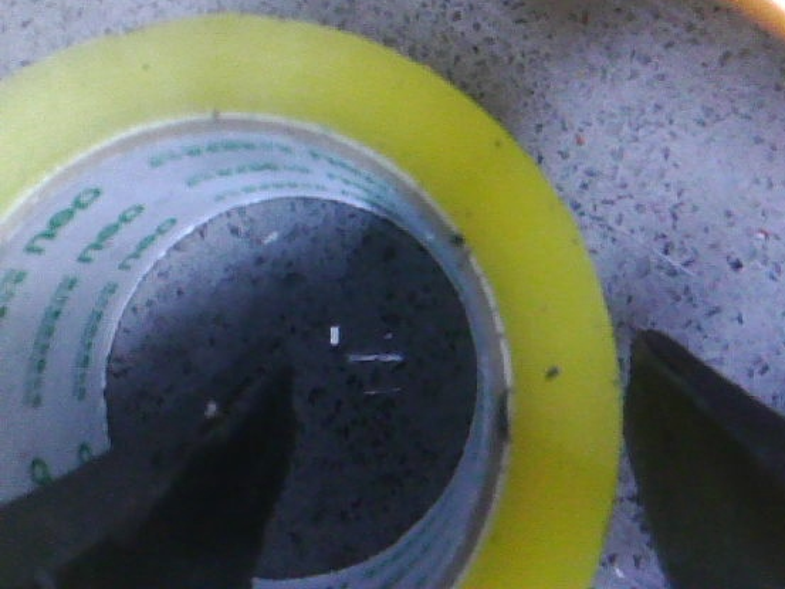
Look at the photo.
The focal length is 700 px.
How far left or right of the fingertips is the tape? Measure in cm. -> 3.8 left
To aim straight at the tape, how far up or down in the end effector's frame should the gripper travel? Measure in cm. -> 5.1 up
